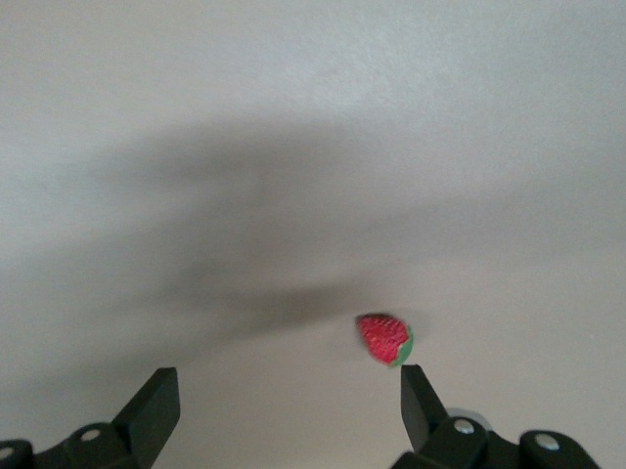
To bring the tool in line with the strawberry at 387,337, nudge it right.
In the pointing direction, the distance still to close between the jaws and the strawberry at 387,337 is 0.073 m.
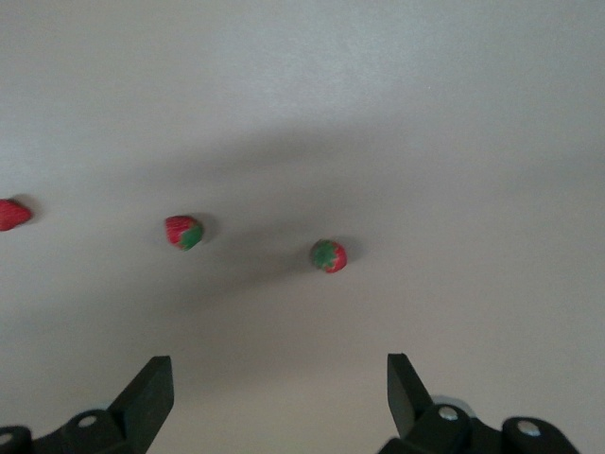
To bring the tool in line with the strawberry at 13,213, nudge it left.
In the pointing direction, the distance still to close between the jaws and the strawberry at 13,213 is 0.195 m.
